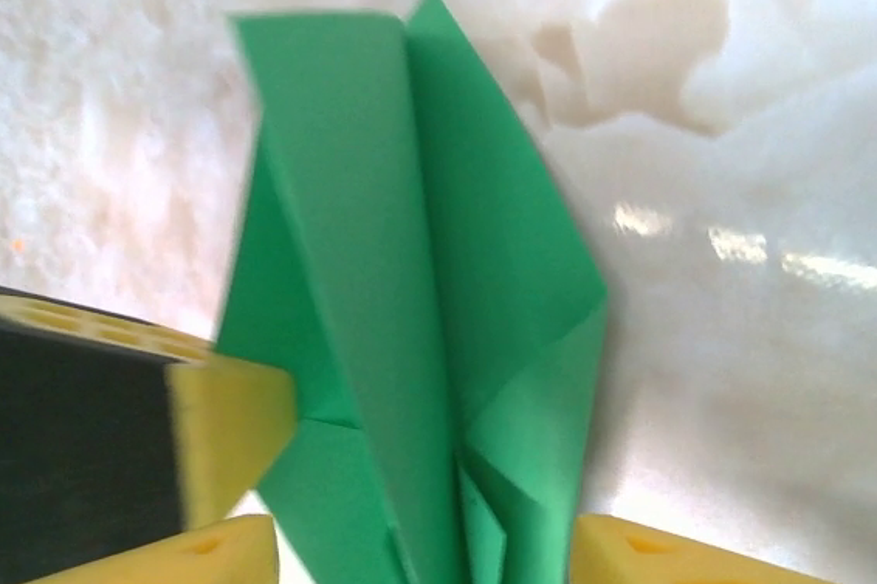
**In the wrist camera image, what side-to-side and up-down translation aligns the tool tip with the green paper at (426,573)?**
Right: 0 millimeters, down: 24 millimeters.

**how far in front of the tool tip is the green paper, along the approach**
15 millimeters.

